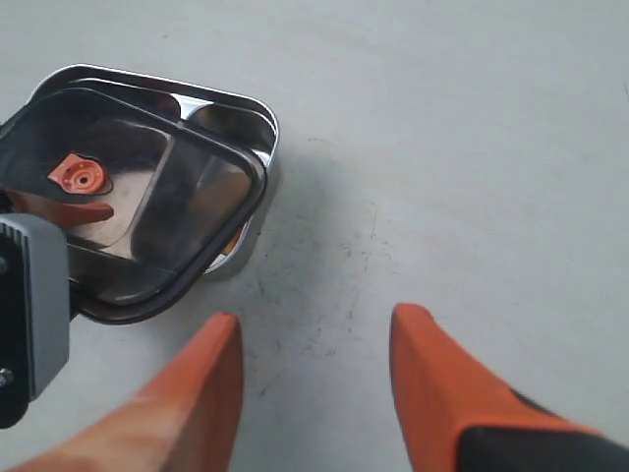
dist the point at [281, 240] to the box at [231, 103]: 11.7 cm
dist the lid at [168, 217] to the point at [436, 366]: 27.4 cm
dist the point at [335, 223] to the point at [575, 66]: 25.6 cm
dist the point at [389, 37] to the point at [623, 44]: 20.7 cm
